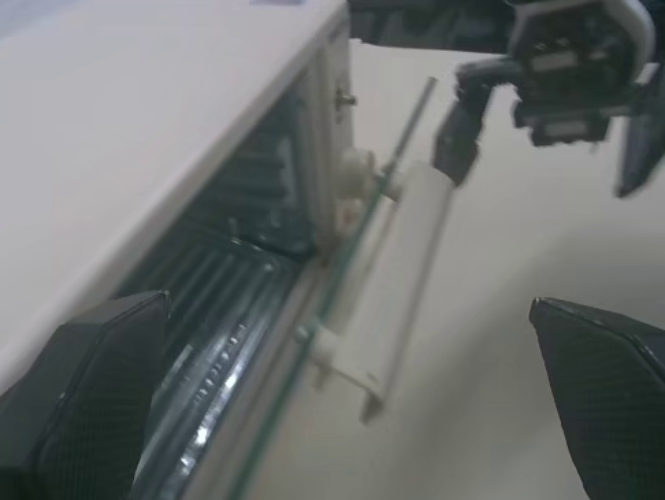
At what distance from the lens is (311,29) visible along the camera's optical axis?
284 mm

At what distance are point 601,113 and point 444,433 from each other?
7.24 inches

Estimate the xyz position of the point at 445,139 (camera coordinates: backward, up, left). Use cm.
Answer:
(-31.2, 6.3, -6.4)

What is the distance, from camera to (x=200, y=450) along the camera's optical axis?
0.27 metres

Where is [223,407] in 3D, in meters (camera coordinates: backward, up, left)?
(-0.293, -0.087, 0.060)

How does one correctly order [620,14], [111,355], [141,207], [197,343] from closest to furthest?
[111,355]
[141,207]
[620,14]
[197,343]

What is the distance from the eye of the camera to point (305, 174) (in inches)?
14.04

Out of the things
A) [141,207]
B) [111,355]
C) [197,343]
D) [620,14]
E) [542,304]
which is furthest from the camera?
[197,343]

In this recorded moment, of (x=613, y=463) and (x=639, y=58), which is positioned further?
(x=639, y=58)

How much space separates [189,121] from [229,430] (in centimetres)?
16.1

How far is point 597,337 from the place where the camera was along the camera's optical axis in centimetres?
8.2

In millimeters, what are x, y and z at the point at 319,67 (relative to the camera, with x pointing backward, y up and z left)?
(-301, 99, 7)

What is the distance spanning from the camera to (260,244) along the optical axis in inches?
15.79

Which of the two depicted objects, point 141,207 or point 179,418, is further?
point 179,418

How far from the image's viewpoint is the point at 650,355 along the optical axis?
0.07m

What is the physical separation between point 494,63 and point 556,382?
22.9 centimetres

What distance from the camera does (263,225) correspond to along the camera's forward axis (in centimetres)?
39.9

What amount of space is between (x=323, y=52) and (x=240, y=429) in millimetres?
207

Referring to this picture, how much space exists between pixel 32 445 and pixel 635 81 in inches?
11.25

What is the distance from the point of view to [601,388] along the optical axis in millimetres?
80

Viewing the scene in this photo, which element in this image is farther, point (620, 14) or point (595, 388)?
point (620, 14)

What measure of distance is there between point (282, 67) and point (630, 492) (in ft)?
0.73

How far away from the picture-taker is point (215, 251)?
39.6cm
